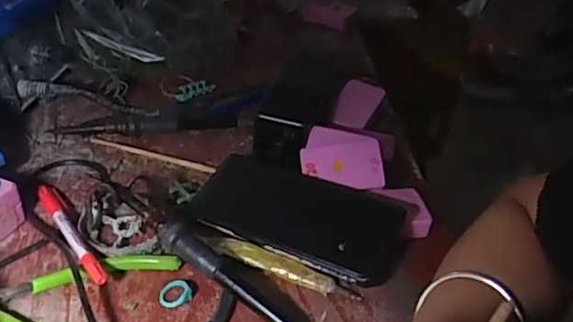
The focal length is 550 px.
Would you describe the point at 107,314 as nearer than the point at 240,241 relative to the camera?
Yes

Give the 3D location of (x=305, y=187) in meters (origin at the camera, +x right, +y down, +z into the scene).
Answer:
(0.016, 0.023, 0.471)

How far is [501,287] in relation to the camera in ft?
1.10

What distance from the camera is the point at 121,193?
412mm

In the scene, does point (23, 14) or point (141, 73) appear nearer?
point (23, 14)

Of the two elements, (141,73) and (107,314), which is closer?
(107,314)

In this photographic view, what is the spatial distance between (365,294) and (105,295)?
0.608 ft

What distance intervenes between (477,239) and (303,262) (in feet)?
0.41

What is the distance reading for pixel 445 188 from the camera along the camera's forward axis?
2.02m

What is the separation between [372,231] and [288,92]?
18.0 centimetres

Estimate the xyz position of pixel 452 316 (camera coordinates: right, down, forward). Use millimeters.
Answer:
(94, 89, 314)

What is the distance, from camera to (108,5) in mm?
568

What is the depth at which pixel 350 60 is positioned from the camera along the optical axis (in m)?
0.72

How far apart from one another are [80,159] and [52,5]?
186 millimetres

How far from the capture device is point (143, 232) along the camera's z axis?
435 mm

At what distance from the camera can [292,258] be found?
0.41 m

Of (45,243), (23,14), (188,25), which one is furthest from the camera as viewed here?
(188,25)

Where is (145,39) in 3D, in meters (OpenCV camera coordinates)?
(-0.151, -0.130, 0.584)

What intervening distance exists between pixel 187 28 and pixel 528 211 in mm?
413

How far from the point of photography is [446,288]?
1.132ft

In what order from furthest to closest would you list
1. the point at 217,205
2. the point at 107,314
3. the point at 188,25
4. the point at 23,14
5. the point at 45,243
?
the point at 188,25, the point at 23,14, the point at 217,205, the point at 45,243, the point at 107,314

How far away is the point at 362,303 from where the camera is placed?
1.291 feet

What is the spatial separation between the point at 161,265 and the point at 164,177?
12.0 centimetres
